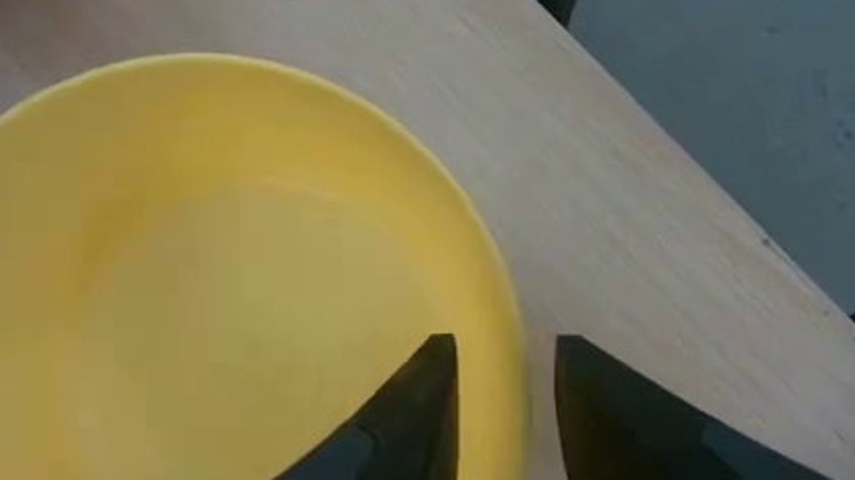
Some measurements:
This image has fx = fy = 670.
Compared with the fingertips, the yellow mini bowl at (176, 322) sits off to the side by 7 centimetres to the left.
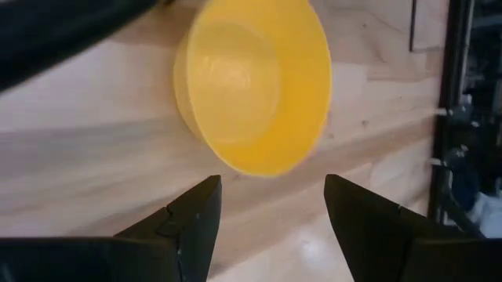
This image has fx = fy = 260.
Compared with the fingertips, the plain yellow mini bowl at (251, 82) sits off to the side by 1 centimetre to the left.
